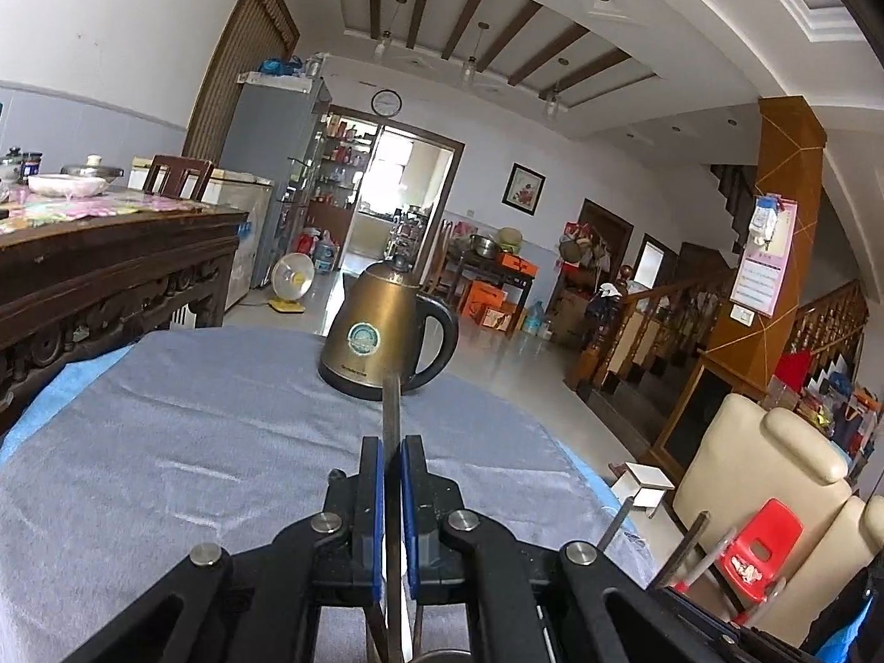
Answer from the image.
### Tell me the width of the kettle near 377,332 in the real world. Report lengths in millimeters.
219 mm

